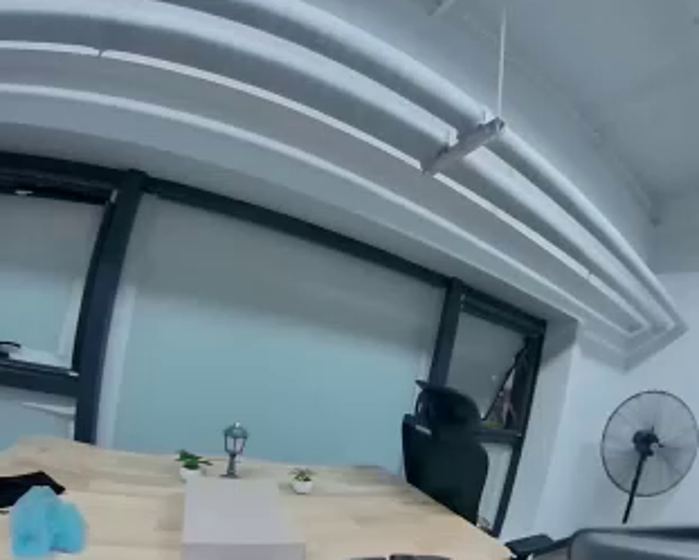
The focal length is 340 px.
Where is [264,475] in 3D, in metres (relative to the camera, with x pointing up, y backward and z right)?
(-0.620, -0.966, -0.295)

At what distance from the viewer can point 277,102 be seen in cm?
122.4

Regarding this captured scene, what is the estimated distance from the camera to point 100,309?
121.0cm

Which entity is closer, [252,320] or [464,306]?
[252,320]

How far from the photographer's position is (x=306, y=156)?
1.393 meters

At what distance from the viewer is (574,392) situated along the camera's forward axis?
1.897 metres

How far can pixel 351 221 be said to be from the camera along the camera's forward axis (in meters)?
1.530

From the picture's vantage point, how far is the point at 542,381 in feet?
6.716

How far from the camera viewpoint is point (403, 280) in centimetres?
187.4

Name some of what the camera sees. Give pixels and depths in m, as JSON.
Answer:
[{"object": "grey folder", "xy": [234, 527], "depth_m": 0.521}]

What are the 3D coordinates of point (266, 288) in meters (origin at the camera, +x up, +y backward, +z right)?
(-0.034, -1.586, -0.384)

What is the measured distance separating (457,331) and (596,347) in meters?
1.150

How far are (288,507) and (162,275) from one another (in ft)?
3.664

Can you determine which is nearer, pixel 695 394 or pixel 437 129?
pixel 437 129

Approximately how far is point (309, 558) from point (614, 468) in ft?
8.148

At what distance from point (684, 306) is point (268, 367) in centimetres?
311.5

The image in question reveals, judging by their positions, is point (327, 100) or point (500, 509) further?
point (500, 509)

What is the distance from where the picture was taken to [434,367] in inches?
70.03
